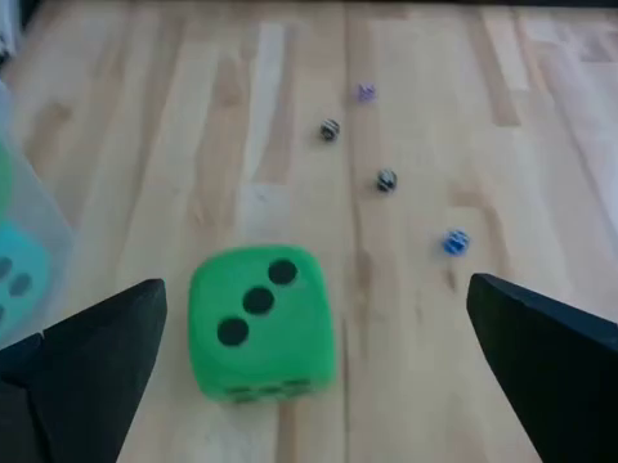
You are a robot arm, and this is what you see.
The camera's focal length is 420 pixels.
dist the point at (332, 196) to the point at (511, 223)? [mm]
150
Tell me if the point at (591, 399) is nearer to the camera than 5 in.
yes
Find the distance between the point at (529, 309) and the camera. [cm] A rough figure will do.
9
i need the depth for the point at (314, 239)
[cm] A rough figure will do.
34
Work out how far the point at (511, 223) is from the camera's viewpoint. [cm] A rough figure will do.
36
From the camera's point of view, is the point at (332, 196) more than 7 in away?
yes
